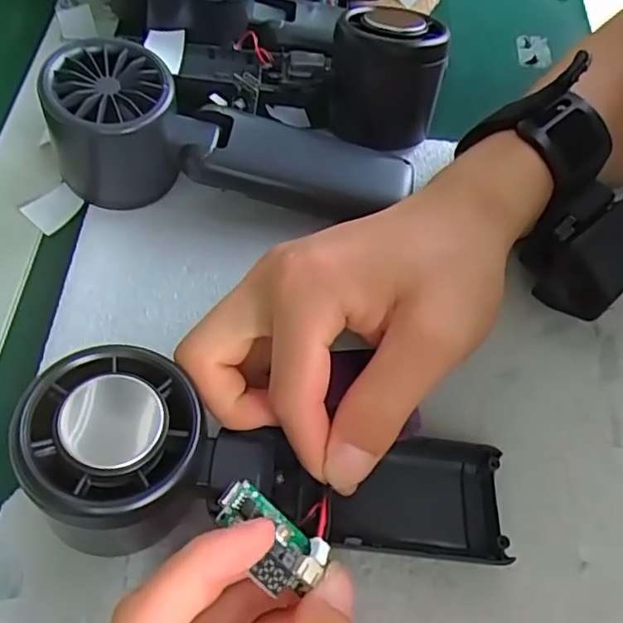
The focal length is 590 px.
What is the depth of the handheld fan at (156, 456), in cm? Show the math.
Edges: (9, 446), (501, 459)
Physical size: about 16.1 cm
Size in the image = sqrt((501 - 9)^2 + (459 - 446)^2) = 492 px
Distance = focal length * physical size / size in the image = 590 * 16.1 / 492 = 19.3 cm
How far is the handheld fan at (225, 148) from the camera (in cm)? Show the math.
Edges: (53, 52), (399, 200)
Physical size: about 17.5 cm
Size in the image = sqrt((399 - 53)^2 + (200 - 52)^2) = 376 px
Distance = focal length * physical size / size in the image = 590 * 17.5 / 376 = 27.5 cm
